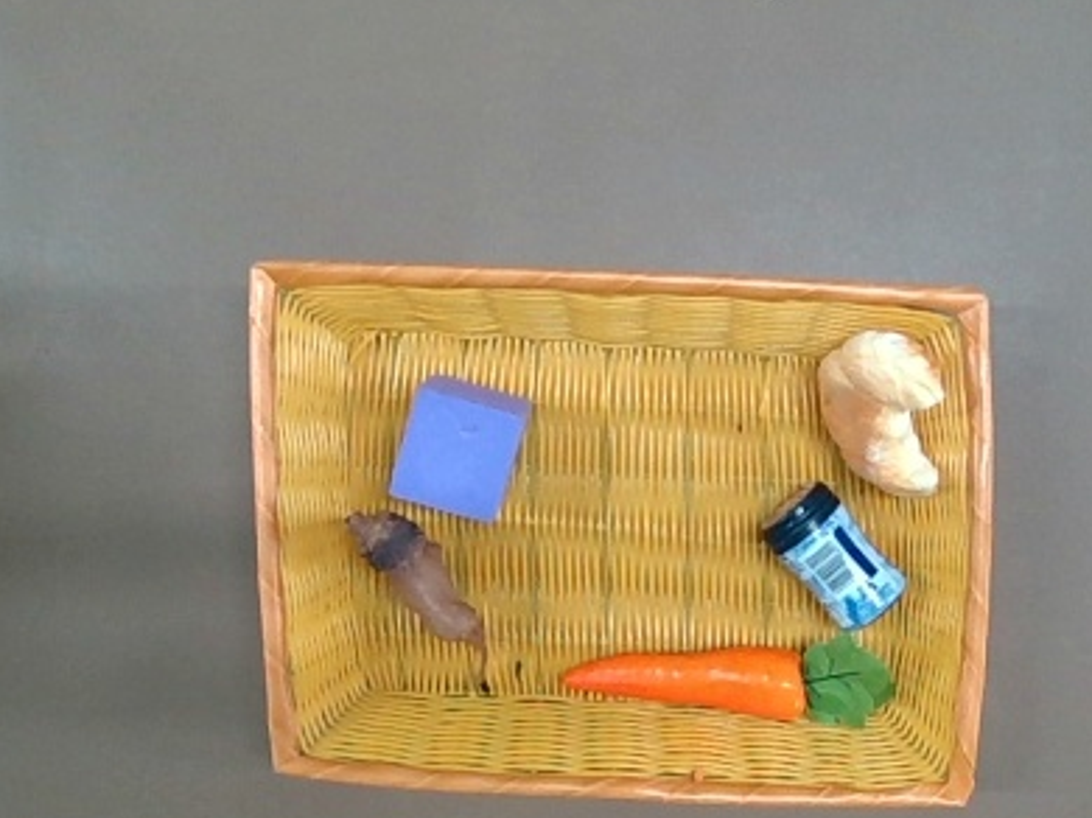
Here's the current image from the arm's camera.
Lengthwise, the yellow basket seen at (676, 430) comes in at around 15.6 inches.
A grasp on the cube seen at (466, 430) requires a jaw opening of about 2.4 inches.
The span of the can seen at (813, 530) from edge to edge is 1.7 inches.
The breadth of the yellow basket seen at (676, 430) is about 11.1 inches.
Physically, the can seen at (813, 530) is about 3.1 inches in length.
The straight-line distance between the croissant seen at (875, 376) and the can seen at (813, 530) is 3.7 inches.
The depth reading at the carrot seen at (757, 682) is 24.6 inches.
